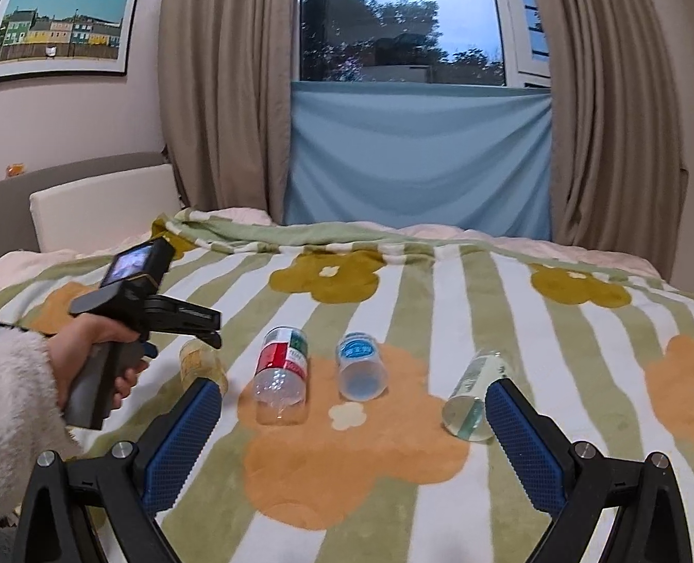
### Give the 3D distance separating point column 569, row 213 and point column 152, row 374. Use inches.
48.4

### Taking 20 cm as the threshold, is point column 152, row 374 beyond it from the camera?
yep

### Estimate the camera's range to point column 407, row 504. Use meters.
0.224

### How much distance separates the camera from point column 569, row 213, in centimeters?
88.8

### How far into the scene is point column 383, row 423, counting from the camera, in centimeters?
32.3

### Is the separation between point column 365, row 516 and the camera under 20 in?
yep

